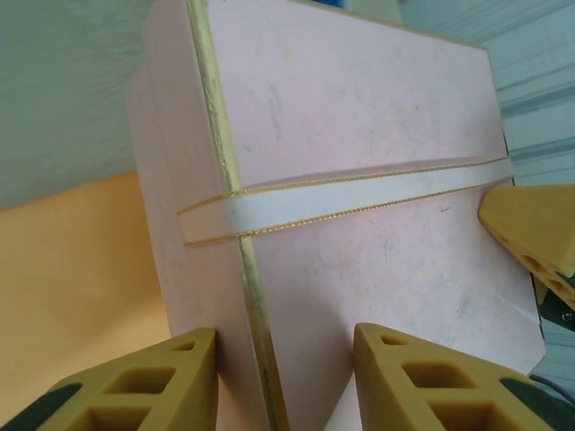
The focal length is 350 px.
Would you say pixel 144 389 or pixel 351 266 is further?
pixel 351 266

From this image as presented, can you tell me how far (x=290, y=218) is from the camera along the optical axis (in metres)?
0.081

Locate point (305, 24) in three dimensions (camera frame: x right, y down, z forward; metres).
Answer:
(0.006, -0.049, 0.091)

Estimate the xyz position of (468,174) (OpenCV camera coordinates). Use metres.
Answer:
(0.071, -0.015, 0.135)

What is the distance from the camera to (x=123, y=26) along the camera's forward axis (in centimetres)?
20.9

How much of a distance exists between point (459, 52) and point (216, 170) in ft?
0.395

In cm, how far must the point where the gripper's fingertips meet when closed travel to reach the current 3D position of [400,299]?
3.7

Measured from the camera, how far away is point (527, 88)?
18.98 inches

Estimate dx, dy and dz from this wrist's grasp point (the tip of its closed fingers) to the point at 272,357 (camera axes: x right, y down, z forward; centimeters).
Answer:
(-0.3, -0.3, -1.7)

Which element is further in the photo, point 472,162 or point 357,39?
point 472,162

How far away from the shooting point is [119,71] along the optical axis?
0.205 m

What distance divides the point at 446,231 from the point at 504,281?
0.174 feet

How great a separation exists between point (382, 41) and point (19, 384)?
0.207 meters

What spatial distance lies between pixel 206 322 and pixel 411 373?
5.2cm

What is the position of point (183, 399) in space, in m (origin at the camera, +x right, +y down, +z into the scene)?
(-0.017, 0.032, 0.060)

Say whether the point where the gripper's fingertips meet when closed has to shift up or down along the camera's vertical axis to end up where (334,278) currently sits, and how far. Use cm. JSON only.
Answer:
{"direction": "up", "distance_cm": 1.7}

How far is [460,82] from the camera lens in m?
0.138

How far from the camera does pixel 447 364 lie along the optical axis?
70mm

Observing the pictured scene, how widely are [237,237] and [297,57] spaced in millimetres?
49

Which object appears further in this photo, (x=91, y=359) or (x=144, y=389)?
(x=91, y=359)

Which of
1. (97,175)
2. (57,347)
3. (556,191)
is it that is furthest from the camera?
(97,175)

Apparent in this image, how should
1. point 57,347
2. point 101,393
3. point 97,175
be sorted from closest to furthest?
1. point 101,393
2. point 57,347
3. point 97,175

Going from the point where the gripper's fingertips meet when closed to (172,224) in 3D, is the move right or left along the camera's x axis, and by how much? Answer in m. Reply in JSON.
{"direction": "left", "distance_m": 0.034}

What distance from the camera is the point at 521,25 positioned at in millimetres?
460

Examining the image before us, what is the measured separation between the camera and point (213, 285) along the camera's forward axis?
0.282 ft

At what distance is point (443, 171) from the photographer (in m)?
0.124

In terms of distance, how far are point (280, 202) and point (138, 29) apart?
0.198 meters
